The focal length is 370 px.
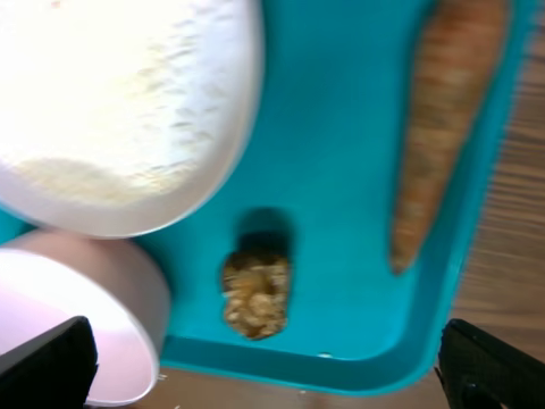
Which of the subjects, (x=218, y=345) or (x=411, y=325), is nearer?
(x=411, y=325)

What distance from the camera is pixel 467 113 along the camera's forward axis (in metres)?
0.126

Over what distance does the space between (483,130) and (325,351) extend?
160mm

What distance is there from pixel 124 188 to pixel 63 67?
0.062 m

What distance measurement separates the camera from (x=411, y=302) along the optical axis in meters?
0.200

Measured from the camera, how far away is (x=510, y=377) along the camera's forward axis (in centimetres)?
7.0

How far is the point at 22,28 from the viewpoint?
156 mm

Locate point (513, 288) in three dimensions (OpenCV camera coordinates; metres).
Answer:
(0.122, 0.042, 0.186)

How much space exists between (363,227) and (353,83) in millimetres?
70

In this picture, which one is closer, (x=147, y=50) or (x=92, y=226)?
(x=147, y=50)

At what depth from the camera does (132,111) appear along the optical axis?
0.167m

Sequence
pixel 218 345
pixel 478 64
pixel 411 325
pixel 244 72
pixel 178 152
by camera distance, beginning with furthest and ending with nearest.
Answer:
pixel 218 345, pixel 411 325, pixel 178 152, pixel 244 72, pixel 478 64

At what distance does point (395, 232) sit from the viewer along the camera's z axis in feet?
0.551

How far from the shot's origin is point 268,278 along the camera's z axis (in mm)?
181

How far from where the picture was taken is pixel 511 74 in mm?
127

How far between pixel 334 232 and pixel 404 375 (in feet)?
0.318

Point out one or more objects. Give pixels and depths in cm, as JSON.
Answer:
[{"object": "thin brown sausage", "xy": [439, 125], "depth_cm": 13.0}]

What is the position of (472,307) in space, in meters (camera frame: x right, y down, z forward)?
(0.106, 0.055, 0.197)
